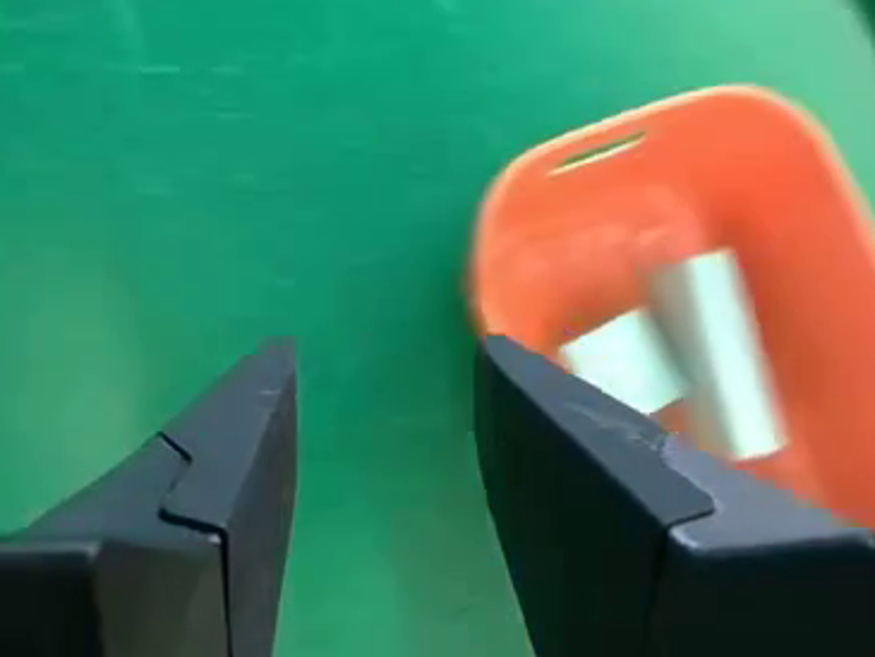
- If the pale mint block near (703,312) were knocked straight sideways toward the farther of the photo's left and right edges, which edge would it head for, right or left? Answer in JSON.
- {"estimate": "left"}
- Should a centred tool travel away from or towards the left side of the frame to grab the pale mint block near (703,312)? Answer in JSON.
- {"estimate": "away from"}
